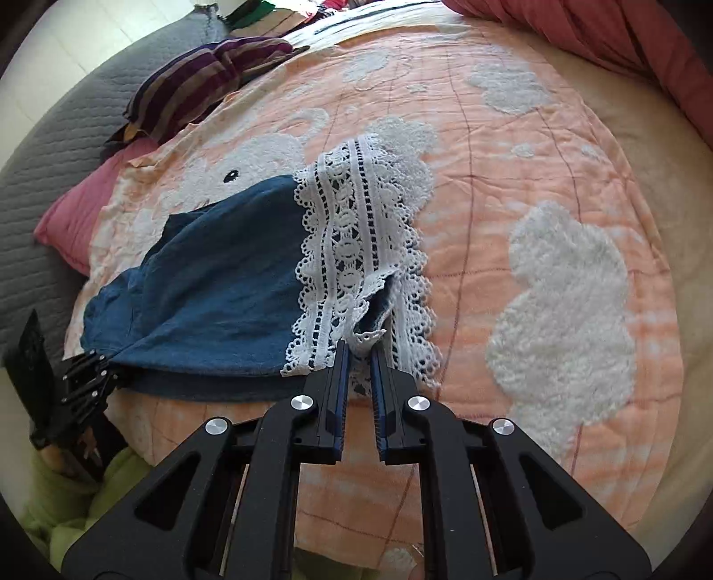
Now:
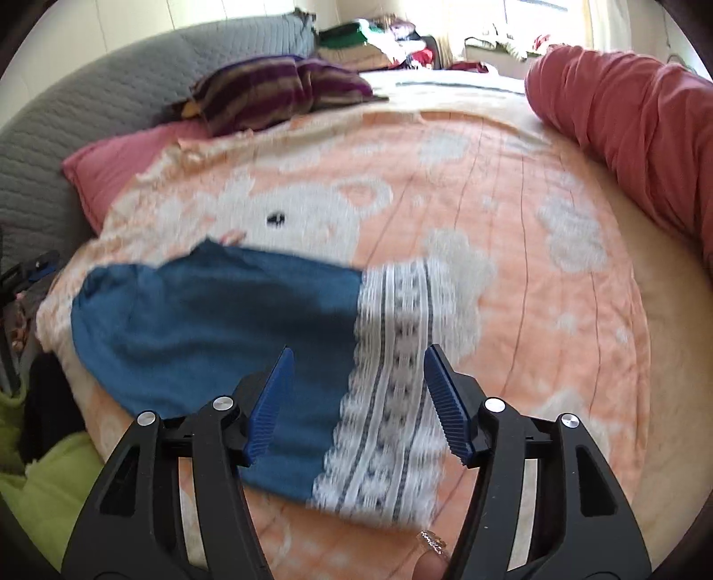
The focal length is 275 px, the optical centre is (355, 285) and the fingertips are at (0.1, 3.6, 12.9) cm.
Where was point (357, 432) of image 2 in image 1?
[317, 290]
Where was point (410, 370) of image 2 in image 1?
[352, 212]
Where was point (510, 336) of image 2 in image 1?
[462, 171]
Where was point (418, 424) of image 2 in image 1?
[378, 265]
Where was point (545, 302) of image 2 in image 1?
[492, 140]
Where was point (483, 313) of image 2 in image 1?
[430, 164]
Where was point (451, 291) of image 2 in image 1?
[379, 142]
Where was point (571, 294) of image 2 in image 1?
[519, 128]
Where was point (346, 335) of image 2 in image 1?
[291, 208]
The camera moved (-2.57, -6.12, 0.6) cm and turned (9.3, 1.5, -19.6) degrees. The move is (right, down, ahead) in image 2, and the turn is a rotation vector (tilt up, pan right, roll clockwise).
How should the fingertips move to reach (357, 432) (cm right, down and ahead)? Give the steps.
Same point in image 1: (317, 290)
Lens distortion: too large to triangulate
Depth ≈ 15.0 cm
Right of the camera ≈ 0.1 cm
Down from the camera ≈ 8.9 cm
From the fingertips = (right, down, depth) - fingertips = (0.1, 8.9, 15.0) - (0.1, 3.6, 12.9) = (0.0, 5.3, 2.1) cm
Between the fingers? no
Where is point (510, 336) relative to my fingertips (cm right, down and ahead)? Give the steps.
Same point in image 1: (462, 171)
Lens distortion: too large to triangulate
Depth ≈ 18.5 cm
Right of the camera ≈ 11.9 cm
Down from the camera ≈ 3.9 cm
From the fingertips = (right, down, depth) - fingertips = (11.9, 3.9, 18.5) - (0.1, 3.6, 12.9) = (11.8, 0.3, 5.6) cm
Between the fingers? no
